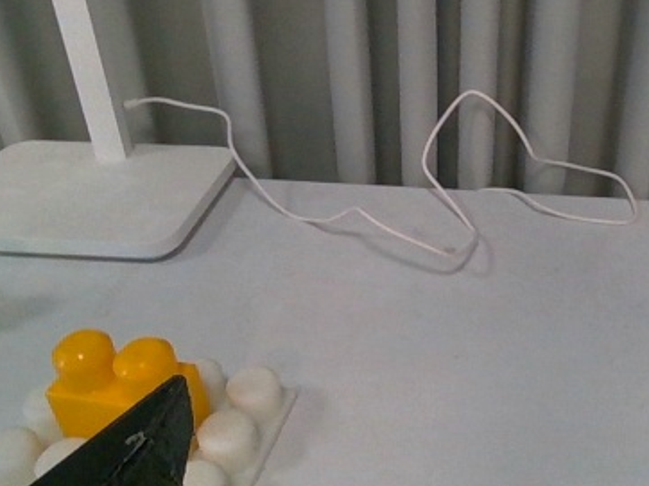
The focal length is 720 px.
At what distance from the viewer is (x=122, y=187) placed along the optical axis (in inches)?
23.02

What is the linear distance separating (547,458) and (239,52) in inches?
16.10

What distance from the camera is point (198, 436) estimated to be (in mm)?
342

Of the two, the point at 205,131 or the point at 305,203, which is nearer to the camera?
the point at 305,203

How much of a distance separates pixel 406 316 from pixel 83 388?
0.195m

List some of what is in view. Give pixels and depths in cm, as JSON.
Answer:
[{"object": "yellow block", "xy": [117, 373], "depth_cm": 32.1}]

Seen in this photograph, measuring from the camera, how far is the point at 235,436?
33.4cm

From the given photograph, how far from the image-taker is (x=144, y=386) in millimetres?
315

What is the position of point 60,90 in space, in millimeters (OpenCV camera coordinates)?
(-244, -142, 696)

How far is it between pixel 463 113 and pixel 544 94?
0.211 feet

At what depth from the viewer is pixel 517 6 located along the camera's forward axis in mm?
529

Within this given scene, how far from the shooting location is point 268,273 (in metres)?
0.494

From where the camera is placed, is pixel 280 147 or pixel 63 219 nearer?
pixel 63 219

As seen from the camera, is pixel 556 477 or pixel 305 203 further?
pixel 305 203

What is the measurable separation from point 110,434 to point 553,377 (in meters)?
0.333

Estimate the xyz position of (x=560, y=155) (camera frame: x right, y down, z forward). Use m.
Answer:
(0.190, -0.071, 0.558)

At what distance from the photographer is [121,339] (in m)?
0.445

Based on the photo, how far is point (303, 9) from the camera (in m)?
0.592
